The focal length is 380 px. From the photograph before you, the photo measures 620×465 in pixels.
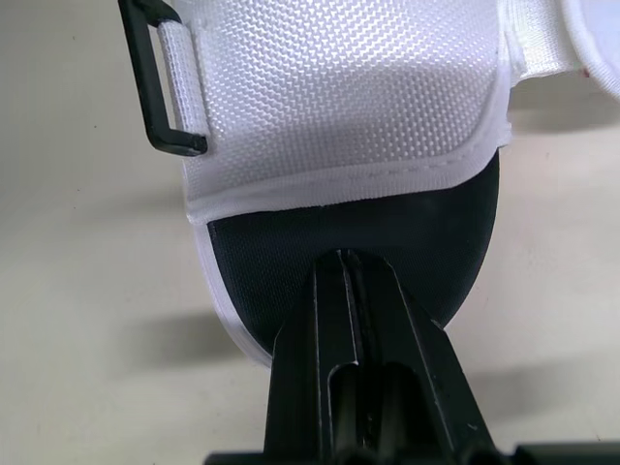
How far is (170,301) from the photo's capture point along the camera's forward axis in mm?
110

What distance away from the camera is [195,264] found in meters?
0.113

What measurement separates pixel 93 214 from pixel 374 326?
0.093m

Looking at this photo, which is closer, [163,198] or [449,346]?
[449,346]

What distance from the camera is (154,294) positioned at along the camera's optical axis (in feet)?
0.362

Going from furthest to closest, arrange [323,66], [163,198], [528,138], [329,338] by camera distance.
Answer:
[528,138] → [163,198] → [323,66] → [329,338]

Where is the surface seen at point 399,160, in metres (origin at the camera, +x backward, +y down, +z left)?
(-0.089, -0.017, -0.021)

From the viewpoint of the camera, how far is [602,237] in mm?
132

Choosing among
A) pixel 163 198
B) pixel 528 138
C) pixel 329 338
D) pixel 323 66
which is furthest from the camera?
pixel 528 138

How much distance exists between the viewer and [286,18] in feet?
0.291

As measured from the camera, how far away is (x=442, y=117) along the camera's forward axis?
0.292 ft

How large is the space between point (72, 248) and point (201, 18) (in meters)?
0.075

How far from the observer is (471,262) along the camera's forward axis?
10.6cm

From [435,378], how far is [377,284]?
0.97 inches

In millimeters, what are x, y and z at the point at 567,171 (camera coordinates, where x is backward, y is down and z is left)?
(-136, -23, -93)

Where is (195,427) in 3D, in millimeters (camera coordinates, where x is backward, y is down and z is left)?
(-103, 53, 32)

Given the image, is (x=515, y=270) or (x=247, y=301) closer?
(x=247, y=301)

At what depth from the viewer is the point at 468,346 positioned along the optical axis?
113mm

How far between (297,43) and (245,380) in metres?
0.090

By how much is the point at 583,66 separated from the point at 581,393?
0.324 ft

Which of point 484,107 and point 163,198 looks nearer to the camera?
point 484,107

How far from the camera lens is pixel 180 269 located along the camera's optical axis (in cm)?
11.2

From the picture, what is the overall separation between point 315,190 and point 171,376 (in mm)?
66
